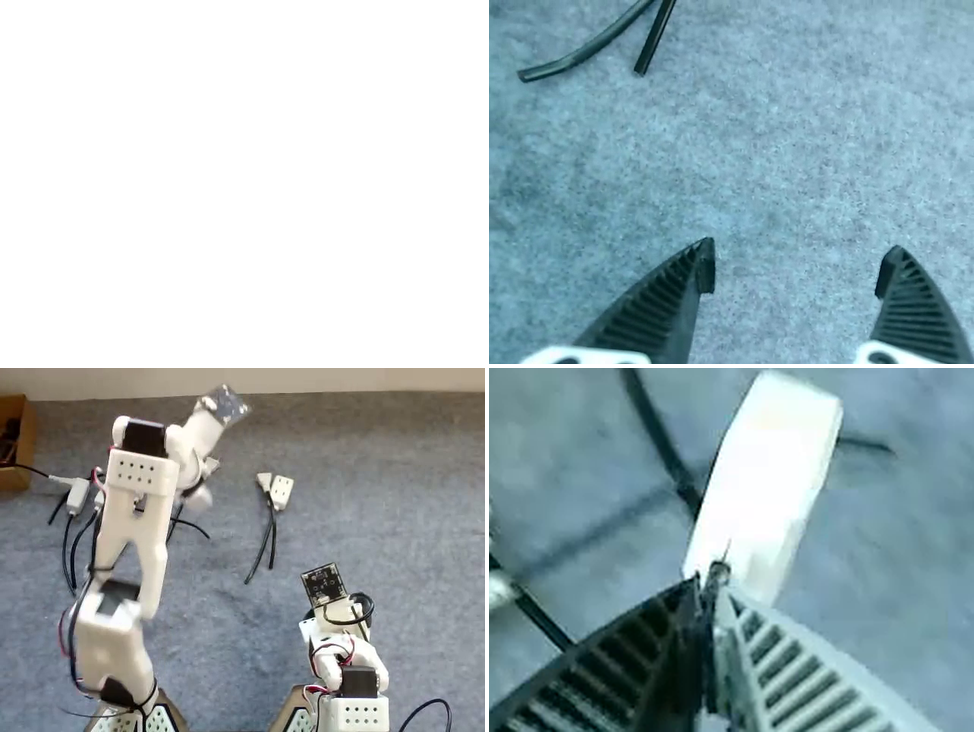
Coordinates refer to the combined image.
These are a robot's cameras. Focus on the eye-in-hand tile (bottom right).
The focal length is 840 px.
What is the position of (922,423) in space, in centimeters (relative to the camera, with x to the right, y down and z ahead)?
(5.5, -3.6, 23.9)

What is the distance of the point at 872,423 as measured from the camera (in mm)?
242

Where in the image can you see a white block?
(765, 480)

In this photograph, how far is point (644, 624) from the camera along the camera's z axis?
117 millimetres

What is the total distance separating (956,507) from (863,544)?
1.14 inches

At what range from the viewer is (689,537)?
0.260 meters

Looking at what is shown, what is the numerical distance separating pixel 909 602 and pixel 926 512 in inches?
1.08

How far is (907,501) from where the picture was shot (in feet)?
0.802

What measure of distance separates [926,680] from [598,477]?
11.7 centimetres

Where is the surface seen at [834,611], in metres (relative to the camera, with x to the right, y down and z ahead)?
(0.031, 0.018, 0.256)

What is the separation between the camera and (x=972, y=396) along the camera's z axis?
23.5cm

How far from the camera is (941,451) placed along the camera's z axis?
9.43 inches

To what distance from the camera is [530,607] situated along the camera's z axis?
10.78 inches

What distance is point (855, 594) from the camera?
0.254m

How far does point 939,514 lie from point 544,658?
13.4 centimetres
